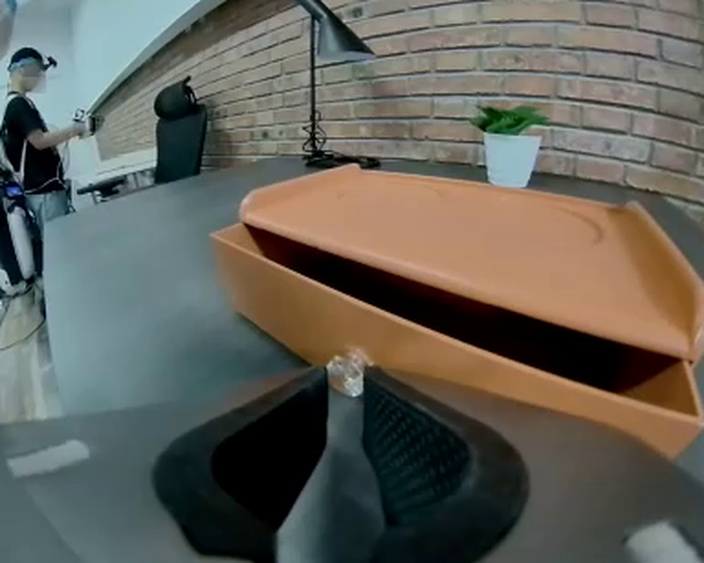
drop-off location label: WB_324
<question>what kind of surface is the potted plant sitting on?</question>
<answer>It's on a dark grey tabletop.</answer>
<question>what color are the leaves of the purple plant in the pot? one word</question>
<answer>Green</answer>
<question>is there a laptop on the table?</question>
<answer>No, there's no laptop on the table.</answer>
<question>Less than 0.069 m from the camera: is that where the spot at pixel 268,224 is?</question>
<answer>nope</answer>
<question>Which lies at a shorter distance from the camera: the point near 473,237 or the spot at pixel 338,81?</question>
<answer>the point near 473,237</answer>
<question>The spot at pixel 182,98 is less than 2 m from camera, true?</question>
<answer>yep</answer>
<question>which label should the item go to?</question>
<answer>Label WB_324</answer>
